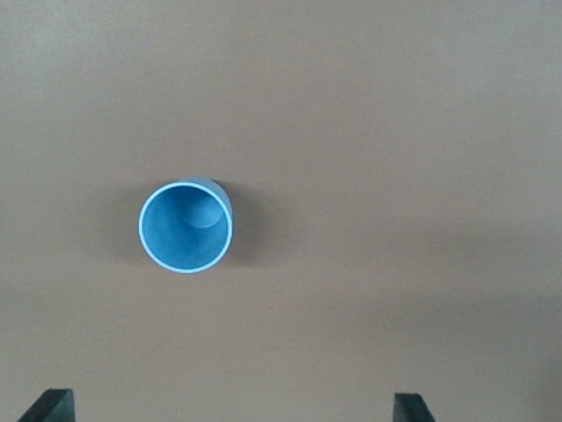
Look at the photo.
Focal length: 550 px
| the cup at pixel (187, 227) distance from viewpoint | 0.551 meters |
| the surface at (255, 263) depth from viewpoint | 0.575 meters |
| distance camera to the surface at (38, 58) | 0.527 meters |
